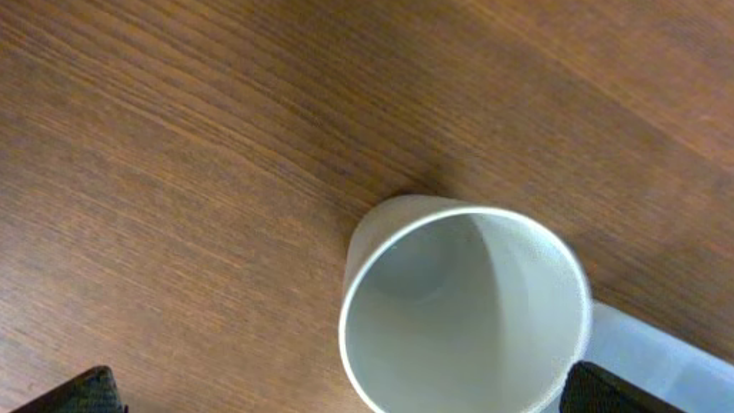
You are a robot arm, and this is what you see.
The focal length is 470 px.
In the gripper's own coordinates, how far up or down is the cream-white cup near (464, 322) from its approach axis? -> down: 5.2 cm
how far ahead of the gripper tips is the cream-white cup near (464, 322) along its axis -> 8.9 cm
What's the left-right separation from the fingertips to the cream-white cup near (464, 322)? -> right: 5.1 cm
